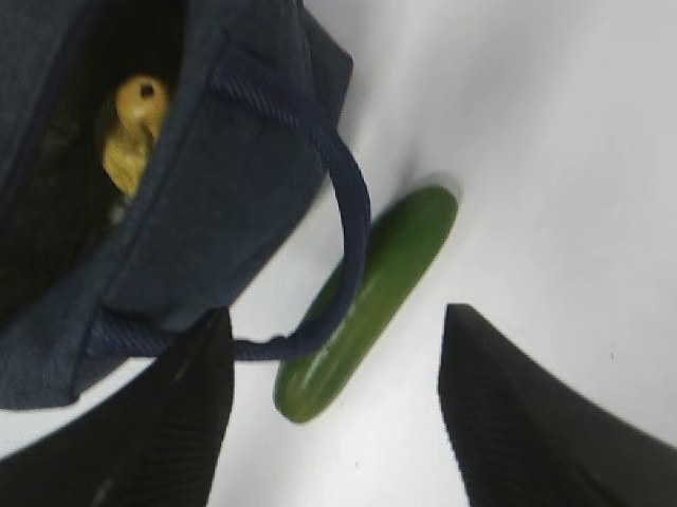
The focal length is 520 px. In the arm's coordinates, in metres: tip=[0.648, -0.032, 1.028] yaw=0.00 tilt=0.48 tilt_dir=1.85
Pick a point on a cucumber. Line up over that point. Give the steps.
Cucumber: at (371, 300)
Going straight down, the gripper lands at: (376, 285)
Offset right in the image ≈ -0.002 m
Offset up in the image ≈ -0.009 m
Image right, in the arm's axes = (cos(yaw), sin(yaw)) = (cos(0.00), sin(0.00)) = (1.000, 0.000)
Image up, in the arm's axes = (-sin(yaw), cos(yaw)) = (0.000, 1.000)
Move = offset right * image right + offset up * image up = -0.002 * (1.000, 0.000) + (-0.009) * (0.000, 1.000) = (-0.002, -0.009) m
Target = tip + move = (0.648, -0.032) + (-0.002, -0.009) = (0.646, -0.041) m
Distance to move = sqrt((-0.002)^2 + (-0.009)^2) = 0.009 m
Lined up to begin with (within 0.02 m)? 0.009 < 0.02, so yes
